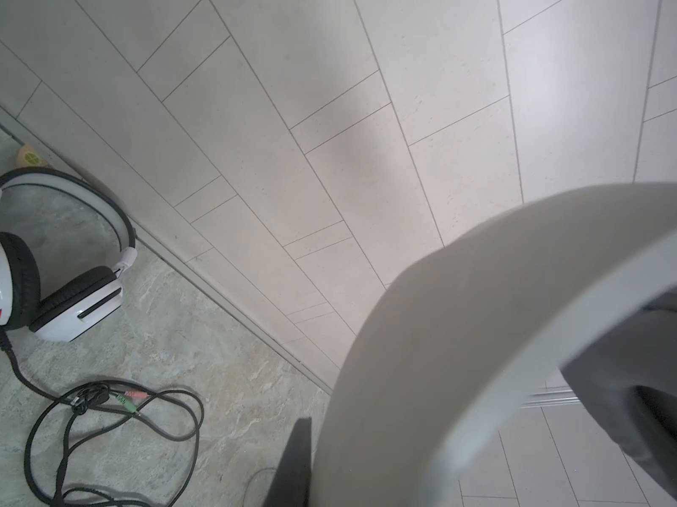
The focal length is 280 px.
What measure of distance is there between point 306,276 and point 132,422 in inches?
14.26

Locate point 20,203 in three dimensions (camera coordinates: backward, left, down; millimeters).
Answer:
(-351, 424, -64)

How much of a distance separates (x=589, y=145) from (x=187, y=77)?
0.513 metres

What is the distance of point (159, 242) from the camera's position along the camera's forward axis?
20.53 inches

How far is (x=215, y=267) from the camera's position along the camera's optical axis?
581 mm

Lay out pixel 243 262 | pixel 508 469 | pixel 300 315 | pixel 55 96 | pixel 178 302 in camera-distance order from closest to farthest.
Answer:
pixel 55 96, pixel 178 302, pixel 243 262, pixel 300 315, pixel 508 469

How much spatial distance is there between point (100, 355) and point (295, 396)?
476mm

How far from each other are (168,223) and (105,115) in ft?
0.585

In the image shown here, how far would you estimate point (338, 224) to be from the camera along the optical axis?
496mm

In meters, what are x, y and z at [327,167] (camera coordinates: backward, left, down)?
(-0.427, 0.019, -0.118)

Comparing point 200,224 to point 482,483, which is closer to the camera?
point 200,224

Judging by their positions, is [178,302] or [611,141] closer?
[611,141]

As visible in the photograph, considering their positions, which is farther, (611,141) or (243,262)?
(243,262)

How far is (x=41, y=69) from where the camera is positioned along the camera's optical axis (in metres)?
0.350

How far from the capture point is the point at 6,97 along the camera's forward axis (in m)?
0.371

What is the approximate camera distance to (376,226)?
0.495 m

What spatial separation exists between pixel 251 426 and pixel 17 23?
0.676 m

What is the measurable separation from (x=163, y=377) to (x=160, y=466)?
0.398 ft

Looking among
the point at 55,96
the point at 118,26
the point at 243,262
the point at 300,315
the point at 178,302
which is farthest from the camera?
the point at 300,315

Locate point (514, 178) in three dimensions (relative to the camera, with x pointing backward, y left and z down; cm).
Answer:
(-42.4, -24.5, -9.7)

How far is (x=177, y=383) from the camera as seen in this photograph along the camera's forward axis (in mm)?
461

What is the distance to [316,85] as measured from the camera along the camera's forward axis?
0.358 m

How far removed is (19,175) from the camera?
1.091 ft
